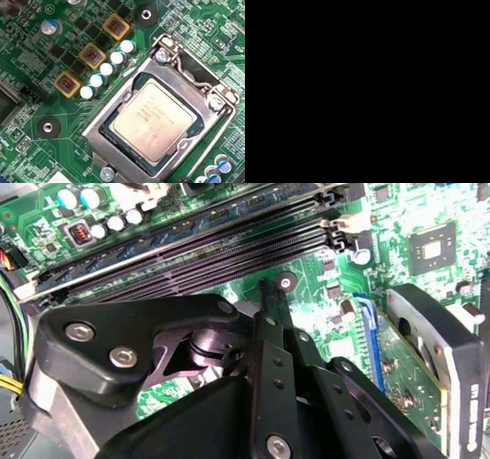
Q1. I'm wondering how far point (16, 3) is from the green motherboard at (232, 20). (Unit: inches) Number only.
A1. 4.2

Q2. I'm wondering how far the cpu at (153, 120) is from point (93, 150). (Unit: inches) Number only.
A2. 1.3

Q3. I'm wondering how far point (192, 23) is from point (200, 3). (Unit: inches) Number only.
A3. 0.4

